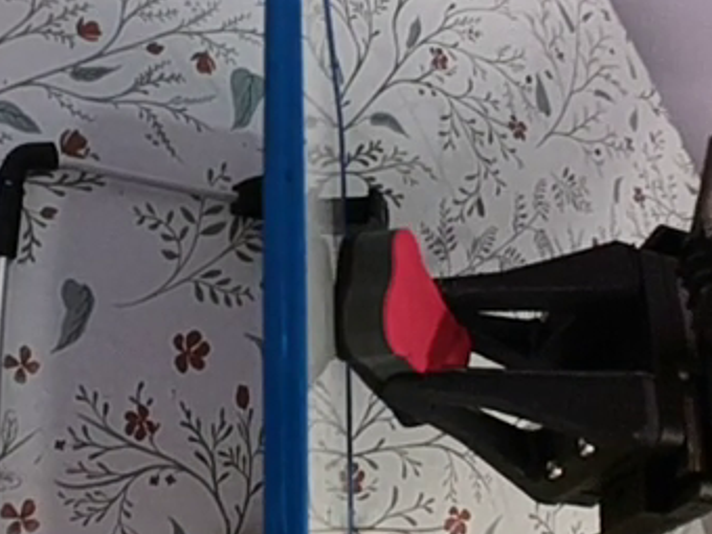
(1) More than 51 cm between the camera and pixel (532,516)?
Solution: no
(2) Work out how far pixel (579,45) is from the camera's viewpoint. (in cm)
Solution: 54.6
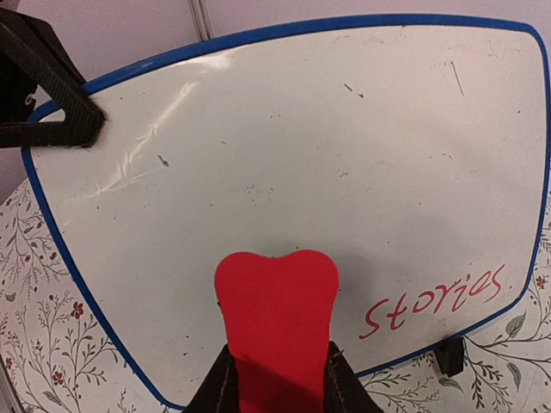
(3) More than 5 cm between the camera and pixel (374,150)?
Solution: yes
(4) Work out how far pixel (325,326) is from the camera's viewpoint. (in cm)
Solution: 8.1
